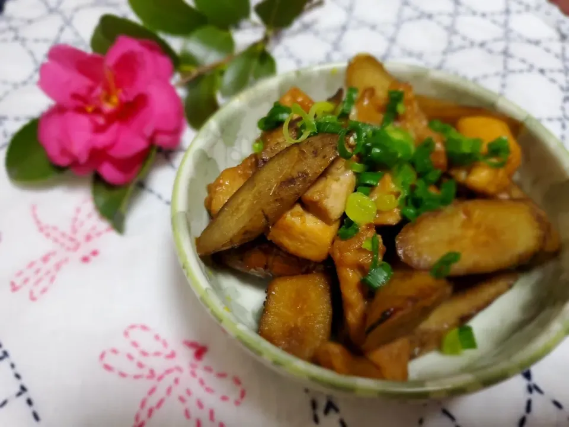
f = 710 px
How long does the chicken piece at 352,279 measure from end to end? 0.037 meters
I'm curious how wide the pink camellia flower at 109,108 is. 0.063 meters
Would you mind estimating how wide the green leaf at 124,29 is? 0.019 meters
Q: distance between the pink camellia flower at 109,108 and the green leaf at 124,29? 0.045 meters
